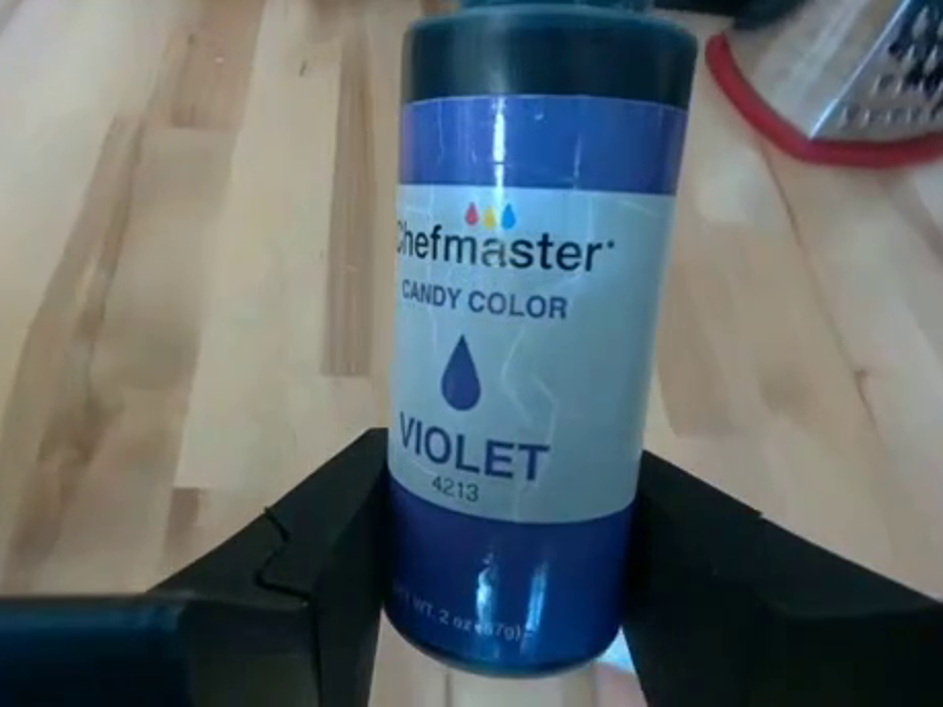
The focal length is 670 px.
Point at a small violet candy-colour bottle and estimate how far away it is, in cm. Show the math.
Pixel: (531, 317)
Endpoints: (396, 315), (657, 325)
Apparent size = sqrt((657 - 396)**2 + (325 - 315)**2) = 261 px
True size ~ 3.1 cm
Depth = focal length * true size / apparent size = 670 * 3.1 / 261 = 8.0 cm
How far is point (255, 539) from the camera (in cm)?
6.9
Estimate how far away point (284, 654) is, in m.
0.052
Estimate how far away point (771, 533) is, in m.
0.071
